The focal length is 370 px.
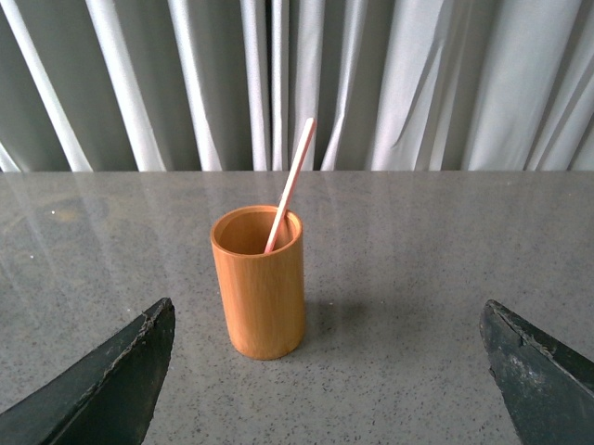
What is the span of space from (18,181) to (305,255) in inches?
23.37

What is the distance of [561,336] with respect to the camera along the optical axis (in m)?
0.380

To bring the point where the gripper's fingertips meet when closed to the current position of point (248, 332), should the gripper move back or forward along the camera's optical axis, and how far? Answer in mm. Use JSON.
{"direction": "forward", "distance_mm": 243}

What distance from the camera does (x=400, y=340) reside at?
37.8 cm

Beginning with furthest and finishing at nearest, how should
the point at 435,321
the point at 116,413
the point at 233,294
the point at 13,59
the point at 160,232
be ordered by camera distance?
the point at 13,59
the point at 160,232
the point at 435,321
the point at 233,294
the point at 116,413

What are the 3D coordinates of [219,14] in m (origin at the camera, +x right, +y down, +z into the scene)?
(-0.125, -0.342, 0.590)

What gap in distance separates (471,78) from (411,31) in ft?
0.491

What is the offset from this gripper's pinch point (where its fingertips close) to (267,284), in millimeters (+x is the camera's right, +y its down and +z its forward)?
(-32, 25, 206)

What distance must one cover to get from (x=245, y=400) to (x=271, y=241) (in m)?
0.143

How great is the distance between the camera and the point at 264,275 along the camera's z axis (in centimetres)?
30.2

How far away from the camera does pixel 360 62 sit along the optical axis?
0.605 meters

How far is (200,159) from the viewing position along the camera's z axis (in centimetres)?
74.7

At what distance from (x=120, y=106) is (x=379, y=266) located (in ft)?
1.746

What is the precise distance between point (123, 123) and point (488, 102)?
0.671m

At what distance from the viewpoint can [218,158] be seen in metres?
0.703

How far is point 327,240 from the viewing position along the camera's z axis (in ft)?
1.718

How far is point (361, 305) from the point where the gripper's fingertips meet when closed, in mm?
334

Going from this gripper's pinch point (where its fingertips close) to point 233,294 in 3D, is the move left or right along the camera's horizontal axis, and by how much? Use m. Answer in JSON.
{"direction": "left", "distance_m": 0.063}

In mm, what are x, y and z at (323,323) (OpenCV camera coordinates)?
(29, 104, 399)

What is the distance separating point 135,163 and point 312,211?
407 millimetres

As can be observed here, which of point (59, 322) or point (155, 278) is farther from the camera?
point (155, 278)

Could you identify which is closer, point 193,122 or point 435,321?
point 435,321

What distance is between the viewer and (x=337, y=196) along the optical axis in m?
0.630

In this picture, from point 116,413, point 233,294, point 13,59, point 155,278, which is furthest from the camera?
point 13,59

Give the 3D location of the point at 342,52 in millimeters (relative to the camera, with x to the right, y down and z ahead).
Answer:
(72, -280, 590)

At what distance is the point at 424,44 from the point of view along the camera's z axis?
55.4cm
